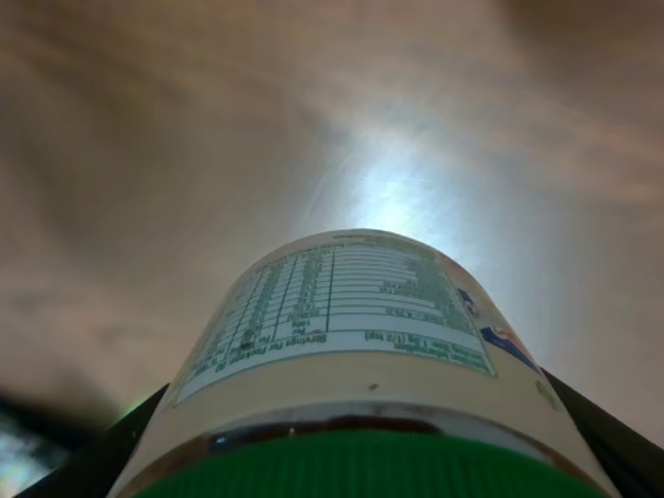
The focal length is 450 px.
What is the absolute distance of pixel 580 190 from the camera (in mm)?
188

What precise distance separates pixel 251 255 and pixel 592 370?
20.0cm

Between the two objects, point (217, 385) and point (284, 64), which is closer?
point (217, 385)

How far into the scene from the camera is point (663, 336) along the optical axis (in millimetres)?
206

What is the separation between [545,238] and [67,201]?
0.996 feet

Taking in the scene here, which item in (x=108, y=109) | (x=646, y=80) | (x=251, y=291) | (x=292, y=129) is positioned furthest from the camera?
(x=108, y=109)

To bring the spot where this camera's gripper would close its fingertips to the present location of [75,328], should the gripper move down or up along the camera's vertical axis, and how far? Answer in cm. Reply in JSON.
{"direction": "down", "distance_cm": 3.6}

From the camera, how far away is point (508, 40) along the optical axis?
0.170 metres

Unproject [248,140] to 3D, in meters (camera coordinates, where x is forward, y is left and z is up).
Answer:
(0.235, 0.043, 0.057)

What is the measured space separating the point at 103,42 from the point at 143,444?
23.8 cm

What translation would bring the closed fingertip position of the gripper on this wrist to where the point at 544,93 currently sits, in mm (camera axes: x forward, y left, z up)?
(80, -82, 96)

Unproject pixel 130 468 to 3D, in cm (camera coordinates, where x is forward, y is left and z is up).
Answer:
(6.2, 2.8, -3.0)

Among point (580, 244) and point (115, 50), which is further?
point (115, 50)

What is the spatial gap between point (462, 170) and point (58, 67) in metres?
0.231

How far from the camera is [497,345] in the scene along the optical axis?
0.241ft

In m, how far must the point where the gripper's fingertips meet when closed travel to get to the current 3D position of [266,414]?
0.043

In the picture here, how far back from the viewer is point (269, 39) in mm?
204

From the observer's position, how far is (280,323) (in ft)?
0.239

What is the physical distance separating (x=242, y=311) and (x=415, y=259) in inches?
1.40

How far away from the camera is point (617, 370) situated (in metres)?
0.224

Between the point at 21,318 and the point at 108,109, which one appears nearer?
the point at 108,109

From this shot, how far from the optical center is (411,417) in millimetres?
53

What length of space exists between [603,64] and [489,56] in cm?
4.1

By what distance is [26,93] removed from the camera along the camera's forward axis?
27.5cm

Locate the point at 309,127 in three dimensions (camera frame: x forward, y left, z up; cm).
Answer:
(21.9, 1.1, 5.9)

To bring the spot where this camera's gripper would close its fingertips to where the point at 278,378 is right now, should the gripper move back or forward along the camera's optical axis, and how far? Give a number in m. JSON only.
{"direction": "back", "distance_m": 0.034}

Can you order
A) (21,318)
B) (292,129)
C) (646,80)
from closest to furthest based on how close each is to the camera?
(646,80) → (292,129) → (21,318)
